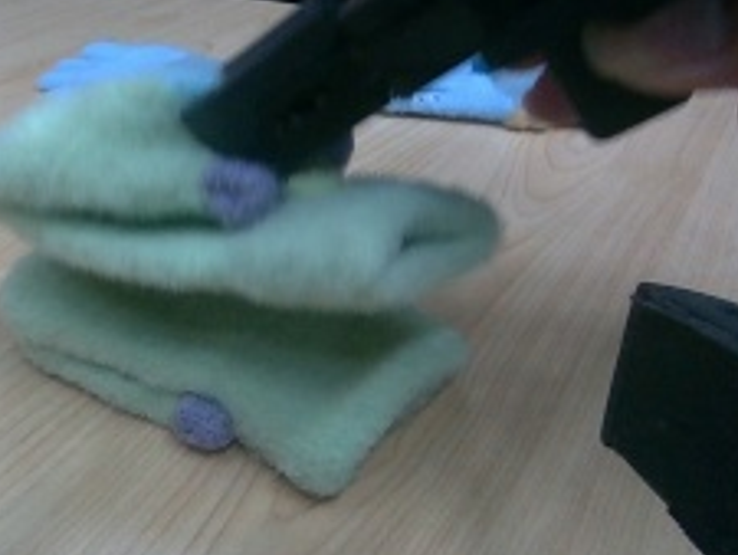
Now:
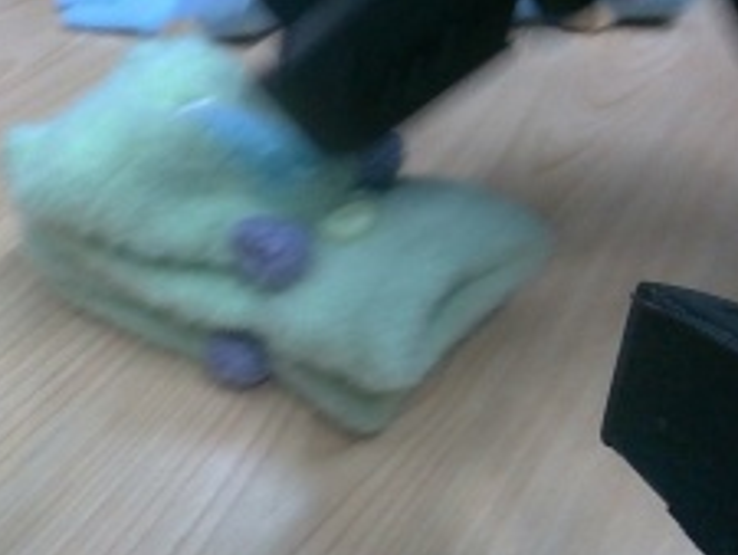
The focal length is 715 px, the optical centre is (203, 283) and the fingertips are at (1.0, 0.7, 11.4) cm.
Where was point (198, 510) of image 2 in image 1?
out of view
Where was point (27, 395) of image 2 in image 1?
[0, 456]
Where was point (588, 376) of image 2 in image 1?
[533, 449]
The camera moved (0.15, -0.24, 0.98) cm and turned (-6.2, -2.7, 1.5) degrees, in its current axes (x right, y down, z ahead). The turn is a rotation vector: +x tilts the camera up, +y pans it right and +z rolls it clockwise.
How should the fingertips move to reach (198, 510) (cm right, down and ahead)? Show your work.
Same point in image 1: out of view, so can't triangulate
Depth ≈ 14.2 cm
Right of the camera = (x - centre x) · depth / focal length = (198 - 203) · 14.2 / 715 = -0.1 cm
Down from the camera = (y - centre y) · depth / focal length = (510 - 283) · 14.2 / 715 = 4.5 cm
Offset = (right, down, depth) - fingertips = (-0.1, 4.5, 14.2) - (1.0, 0.7, 11.4) = (-1.1, 3.8, 2.8) cm
Would closing now pinch that exact spot? no
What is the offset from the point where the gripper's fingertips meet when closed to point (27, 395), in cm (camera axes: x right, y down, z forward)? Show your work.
Same point in image 1: (0, 456)
Lens distortion: small
Without the rotation = (0, 456) rotated by (6.2, 2.7, -1.5) degrees = (43, 379)
Shift in x = 43 - 27 = 16 px
Pixels from centre = 43 - 203 = -160 px
Depth = (focal length · move right - pixels from centre · move ahead) / shift = (715 · 0.15 - (-160) · 0.98) / 16 = (107.25 - (-156.8)) / 16 = 264.05 / 16 = 16.5 cm
Right of the camera = (x - centre x) · depth / focal length = (27 - 203) · 16.5 / 715 = -4.1 cm
Down from the camera = (y - centre y) · depth / focal length = (395 - 283) · 16.5 / 715 = 2.6 cm
Offset = (right, down, depth) - fingertips = (-4.1, 2.6, 16.5) - (1.0, 0.7, 11.4) = (-5.1, 1.9, 5.1) cm
Would closing now pinch that exact spot? no
